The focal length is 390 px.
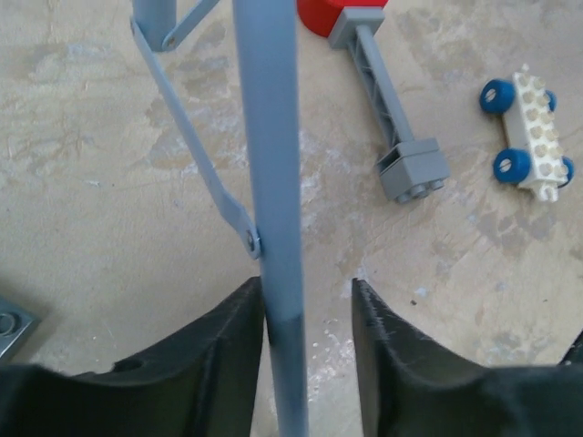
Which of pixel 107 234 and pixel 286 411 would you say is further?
pixel 107 234

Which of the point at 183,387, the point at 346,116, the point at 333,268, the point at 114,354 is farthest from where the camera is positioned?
the point at 346,116

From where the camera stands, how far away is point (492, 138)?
0.315m

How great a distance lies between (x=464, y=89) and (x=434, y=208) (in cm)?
12.0

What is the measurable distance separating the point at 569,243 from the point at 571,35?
25.0 cm

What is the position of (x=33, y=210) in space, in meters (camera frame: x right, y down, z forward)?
(-0.129, -0.004, 0.207)

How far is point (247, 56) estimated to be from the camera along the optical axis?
8.4cm

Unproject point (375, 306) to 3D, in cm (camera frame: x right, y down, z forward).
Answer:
(2.4, 2.5, 10.9)

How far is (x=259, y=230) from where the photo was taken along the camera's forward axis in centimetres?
11.1

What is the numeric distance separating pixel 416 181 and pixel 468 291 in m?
0.091

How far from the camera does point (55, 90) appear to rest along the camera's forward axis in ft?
0.749

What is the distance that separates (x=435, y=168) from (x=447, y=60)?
13.8 centimetres

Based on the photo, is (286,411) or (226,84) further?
(226,84)

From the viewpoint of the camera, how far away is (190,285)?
0.217 meters

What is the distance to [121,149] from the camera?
8.99 inches

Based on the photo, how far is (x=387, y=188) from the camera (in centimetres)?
26.4

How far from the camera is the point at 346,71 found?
0.955ft

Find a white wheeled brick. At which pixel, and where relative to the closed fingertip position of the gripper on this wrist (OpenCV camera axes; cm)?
(530, 137), offset (18.1, -9.0, 14.2)
